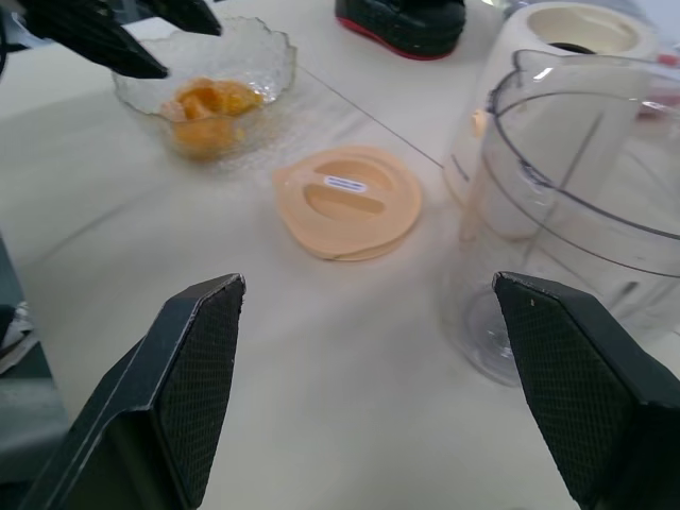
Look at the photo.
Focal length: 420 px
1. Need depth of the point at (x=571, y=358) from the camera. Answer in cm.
That's 7.0cm.
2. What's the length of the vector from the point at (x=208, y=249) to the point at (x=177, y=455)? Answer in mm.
roughly 310mm
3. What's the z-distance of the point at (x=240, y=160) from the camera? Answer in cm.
It's roughly 43.2cm from the lens.
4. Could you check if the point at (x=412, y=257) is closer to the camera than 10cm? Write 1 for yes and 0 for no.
0
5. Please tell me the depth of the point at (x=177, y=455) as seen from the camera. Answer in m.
The camera is 0.063m from the point at (x=177, y=455).
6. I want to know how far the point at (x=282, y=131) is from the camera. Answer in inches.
Looks like 18.4in.
